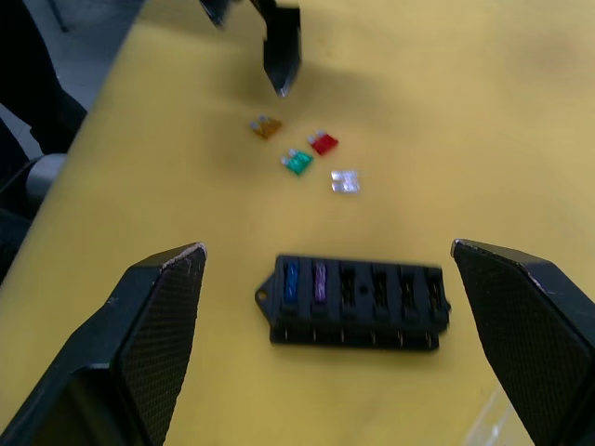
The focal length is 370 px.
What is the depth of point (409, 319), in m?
0.18
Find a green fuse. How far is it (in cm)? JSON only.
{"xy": [300, 160], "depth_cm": 25.4}
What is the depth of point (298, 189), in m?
0.25
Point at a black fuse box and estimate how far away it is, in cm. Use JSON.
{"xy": [363, 304], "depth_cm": 18.7}
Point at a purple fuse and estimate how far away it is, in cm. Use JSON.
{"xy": [319, 268], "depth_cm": 19.2}
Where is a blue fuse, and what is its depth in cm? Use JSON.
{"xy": [292, 274], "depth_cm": 19.0}
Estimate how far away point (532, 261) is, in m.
0.08
